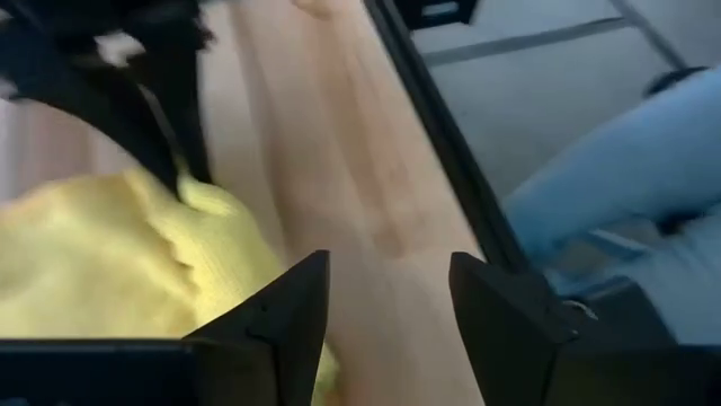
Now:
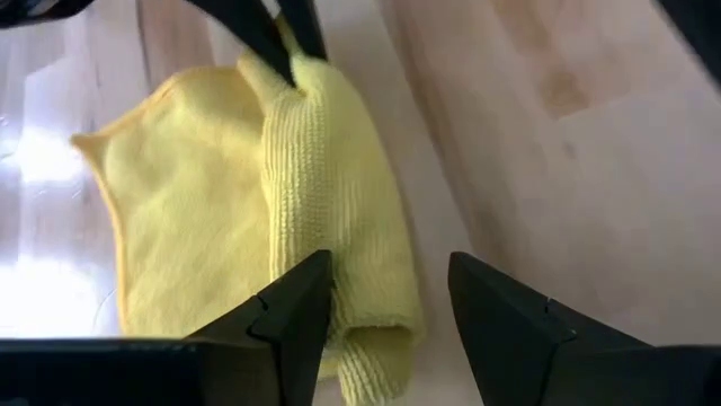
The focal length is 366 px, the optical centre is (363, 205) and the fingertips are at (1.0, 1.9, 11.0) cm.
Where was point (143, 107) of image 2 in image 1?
[7, 213]
